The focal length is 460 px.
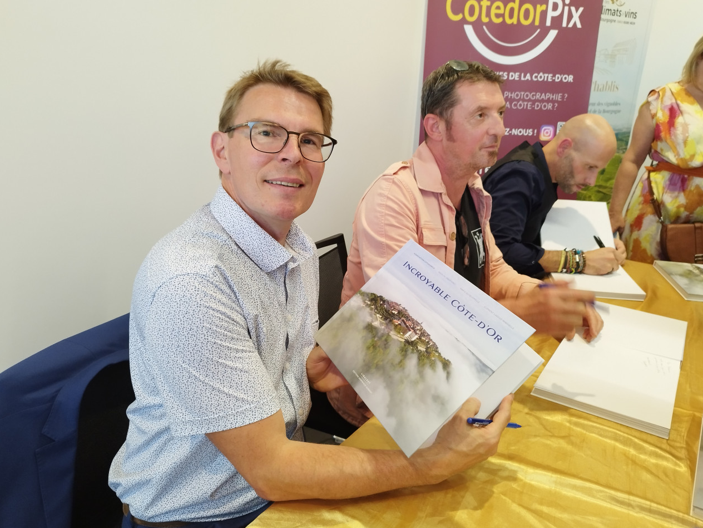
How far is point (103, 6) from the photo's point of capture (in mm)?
1379

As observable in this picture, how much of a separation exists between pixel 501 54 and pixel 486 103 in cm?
182

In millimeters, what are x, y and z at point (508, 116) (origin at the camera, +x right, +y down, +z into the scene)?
(1137, -1072, 3285)

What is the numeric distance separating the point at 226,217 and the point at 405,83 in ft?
8.41

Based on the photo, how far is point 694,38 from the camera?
3652mm

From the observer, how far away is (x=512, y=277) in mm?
1811

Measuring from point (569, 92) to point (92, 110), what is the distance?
10.2 ft

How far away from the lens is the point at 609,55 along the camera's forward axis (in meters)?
3.56

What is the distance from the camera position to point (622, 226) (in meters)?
2.83

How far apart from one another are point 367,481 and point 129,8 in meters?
1.54

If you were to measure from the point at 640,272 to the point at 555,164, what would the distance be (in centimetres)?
65

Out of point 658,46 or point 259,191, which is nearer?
point 259,191

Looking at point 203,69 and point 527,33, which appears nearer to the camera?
point 203,69

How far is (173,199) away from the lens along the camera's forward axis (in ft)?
5.77

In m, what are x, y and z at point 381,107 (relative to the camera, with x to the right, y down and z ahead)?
(0.19, -1.00, 2.90)

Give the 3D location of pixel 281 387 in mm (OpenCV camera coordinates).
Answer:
(-154, 271, 1007)

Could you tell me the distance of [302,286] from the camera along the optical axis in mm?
1129

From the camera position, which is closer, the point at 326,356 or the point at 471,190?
the point at 326,356

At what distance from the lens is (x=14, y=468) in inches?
33.3

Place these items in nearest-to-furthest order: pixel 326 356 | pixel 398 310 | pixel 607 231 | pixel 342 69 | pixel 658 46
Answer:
pixel 398 310 → pixel 326 356 → pixel 607 231 → pixel 342 69 → pixel 658 46

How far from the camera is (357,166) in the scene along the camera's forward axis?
110 inches

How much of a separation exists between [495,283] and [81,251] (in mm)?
1498

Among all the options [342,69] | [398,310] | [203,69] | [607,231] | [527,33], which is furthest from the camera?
[527,33]
